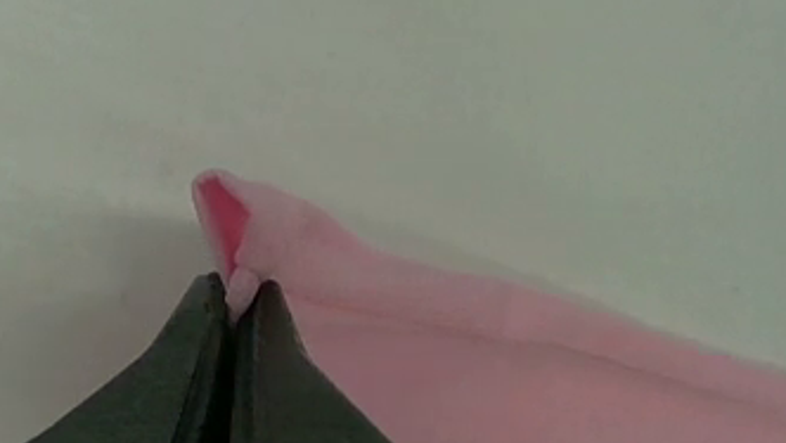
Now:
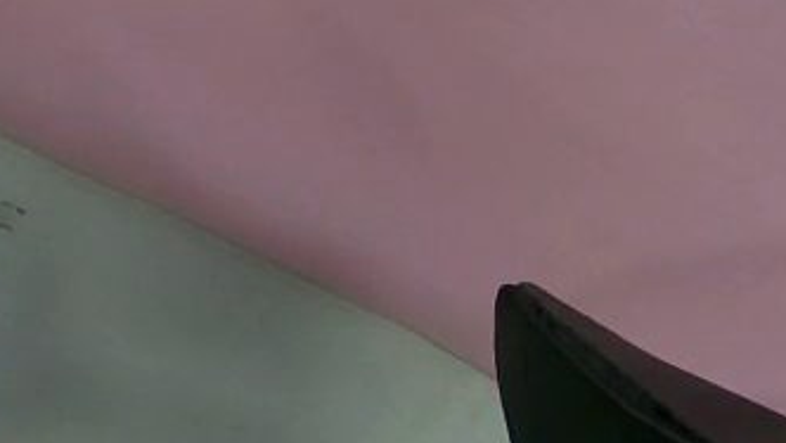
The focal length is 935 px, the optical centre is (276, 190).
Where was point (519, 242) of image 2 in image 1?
out of view
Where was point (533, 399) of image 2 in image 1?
on the gripper
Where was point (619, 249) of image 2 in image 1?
out of view
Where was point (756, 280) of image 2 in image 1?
out of view
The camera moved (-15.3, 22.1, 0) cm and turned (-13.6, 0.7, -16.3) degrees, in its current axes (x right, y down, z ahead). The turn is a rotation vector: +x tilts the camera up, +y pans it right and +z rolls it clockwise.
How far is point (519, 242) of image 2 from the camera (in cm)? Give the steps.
Match in image 1: out of view, so can't triangulate
Depth ≈ 22.9 cm
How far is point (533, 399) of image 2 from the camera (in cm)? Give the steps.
Match in image 1: it moves with the camera, so can't triangulate
Depth ≈ 12.9 cm
